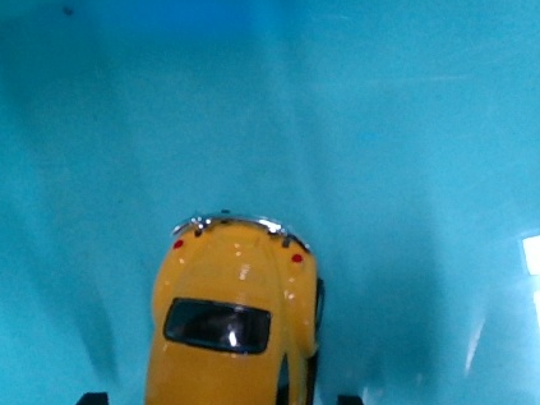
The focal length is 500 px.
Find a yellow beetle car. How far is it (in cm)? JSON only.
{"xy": [239, 288], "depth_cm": 12.4}
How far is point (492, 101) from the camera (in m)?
0.123
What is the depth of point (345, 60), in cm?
12.8
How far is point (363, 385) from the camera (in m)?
0.150
